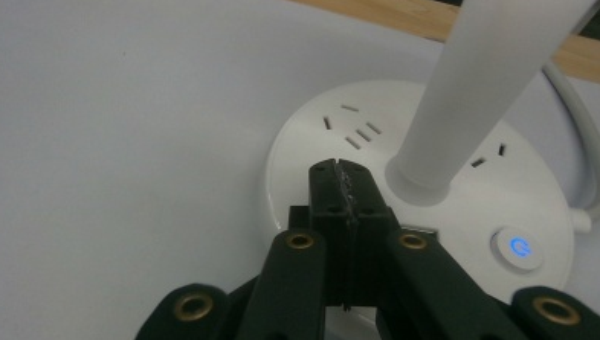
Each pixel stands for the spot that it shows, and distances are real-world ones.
line length the spot at (118, 11) to the spot at (532, 92): 277 millimeters.
viewer distance to the spot at (432, 285): 58 millimeters.
shallower of the spot at (109, 182) and the spot at (118, 11): The spot at (109, 182).
the spot at (478, 240) z-depth: 111 millimeters.
depth of the spot at (234, 166): 160 millimeters.
the spot at (478, 240) ↔ the spot at (432, 285) distance: 65 millimeters.
